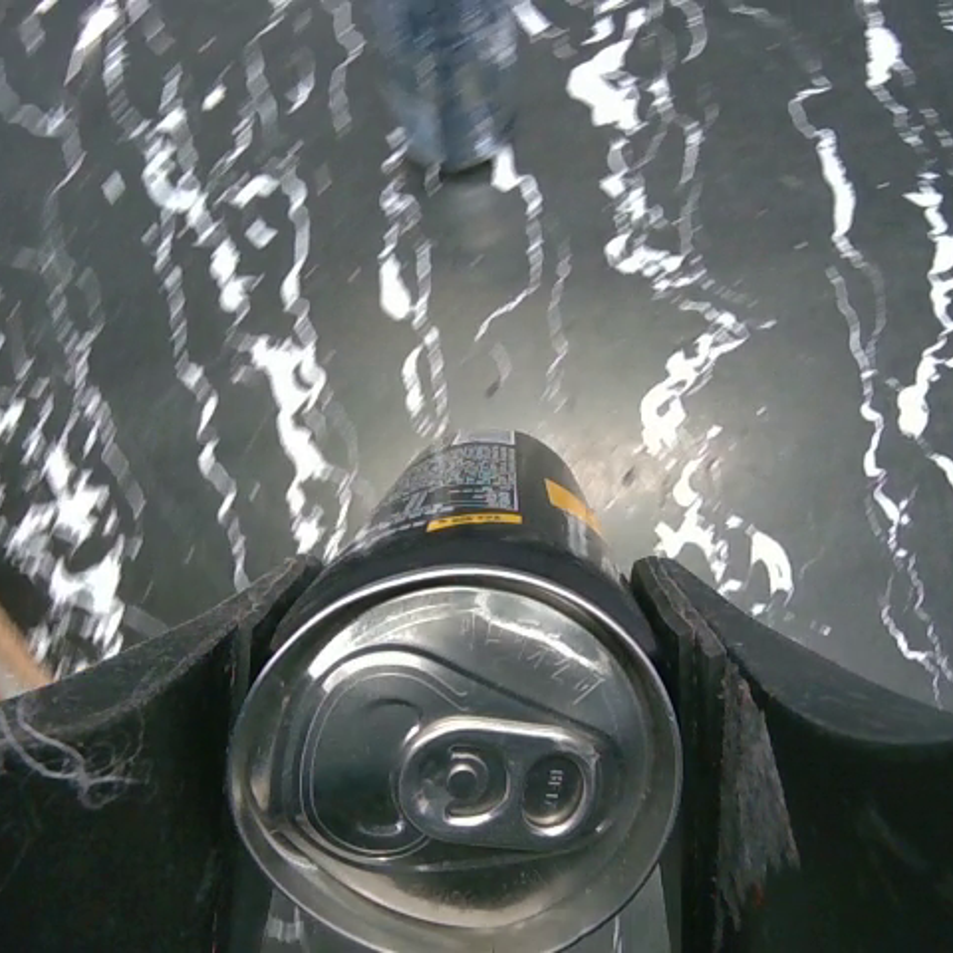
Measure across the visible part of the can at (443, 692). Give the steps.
Physical size: about 5.7 cm
Opposite edges: (311, 585), (657, 866)
Size in pixels = sqrt((657 - 311)^2 + (866 - 585)^2) = 446 px
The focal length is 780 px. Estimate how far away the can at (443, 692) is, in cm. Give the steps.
Distance from the camera = focal length * physical size / size in pixels = 780 * 5.7 / 446 = 10.0 cm
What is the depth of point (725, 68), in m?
0.35
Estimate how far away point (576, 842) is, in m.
0.10
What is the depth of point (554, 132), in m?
0.34
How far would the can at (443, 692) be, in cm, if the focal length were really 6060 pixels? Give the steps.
Distance from the camera = focal length * physical size / size in pixels = 6060 * 5.7 / 446 = 77.4 cm
